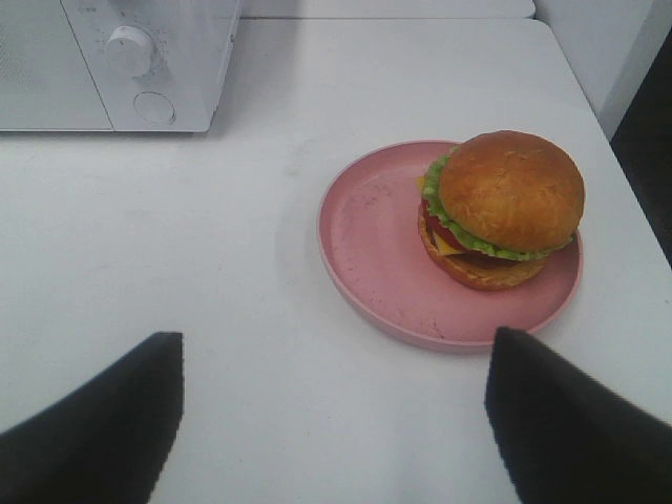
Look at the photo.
Q: Is the pink plate at (379, 265) to be moved right or left in the image to line up with the gripper, which stays still?
A: Left.
Q: Find the burger in the image. Is the pink plate at (379, 265) to the right or left of it?
A: Left.
